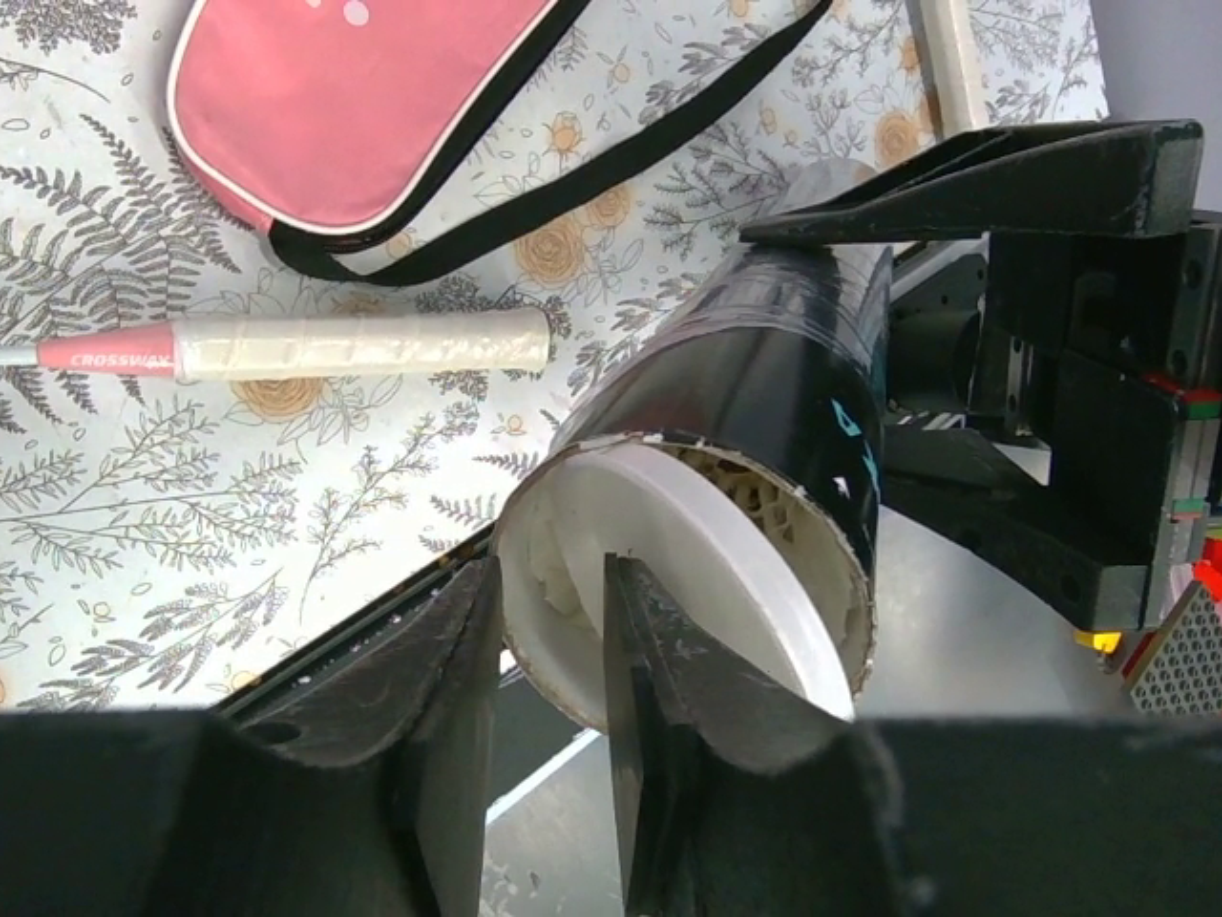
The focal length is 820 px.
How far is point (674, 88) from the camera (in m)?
0.435
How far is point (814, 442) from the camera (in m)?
0.140
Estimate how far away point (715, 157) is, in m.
0.453
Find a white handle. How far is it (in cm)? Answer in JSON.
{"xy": [335, 344], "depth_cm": 33.7}
